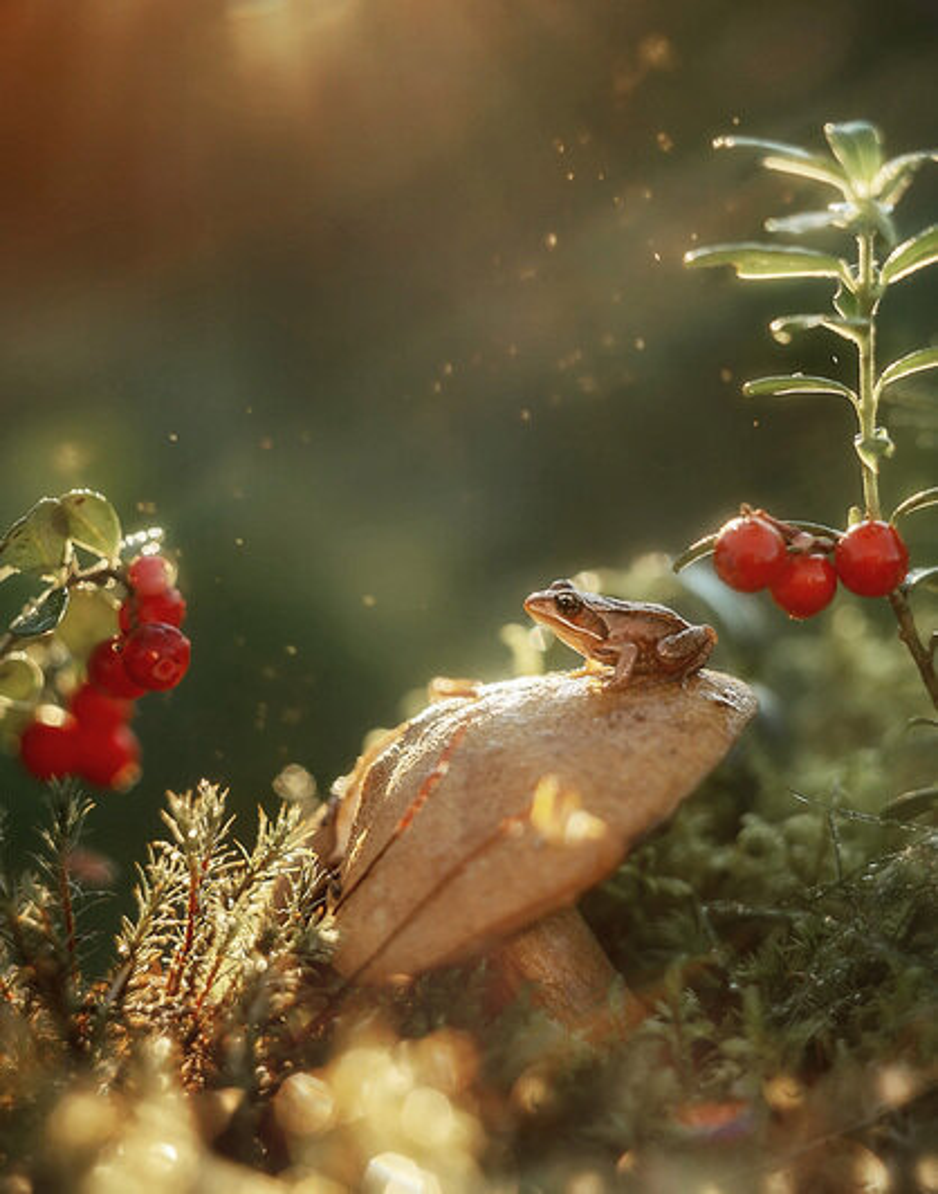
the mushroom stem at [566, 977] camera distance = 219 mm
distance from camera to the green leaf at [770, 261] = 227 mm
distance camera to the mushroom at [517, 824] = 208 mm
sensor-to-plant stem at [867, 371] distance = 229 mm
the red berry stalk at [115, 685] camera depth = 221 mm
distance between the mushroom stem at [566, 977] and the plant stem at [867, 371] = 77 mm
distance camera to the frog at [622, 634] = 225 mm
